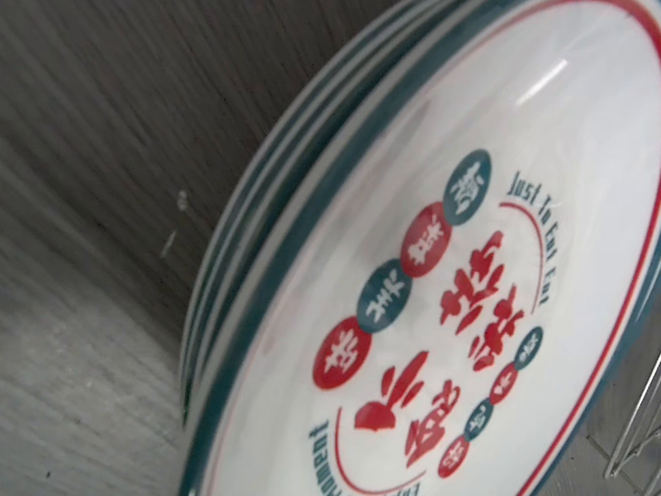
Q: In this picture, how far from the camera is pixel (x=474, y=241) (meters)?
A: 0.129 m
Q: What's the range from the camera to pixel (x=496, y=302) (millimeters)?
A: 151 mm
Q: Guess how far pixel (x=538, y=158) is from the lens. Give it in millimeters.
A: 128 mm
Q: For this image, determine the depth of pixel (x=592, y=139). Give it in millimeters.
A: 137 mm
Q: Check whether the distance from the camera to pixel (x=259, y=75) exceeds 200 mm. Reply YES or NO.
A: NO
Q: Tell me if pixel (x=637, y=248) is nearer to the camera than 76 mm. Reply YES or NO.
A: NO
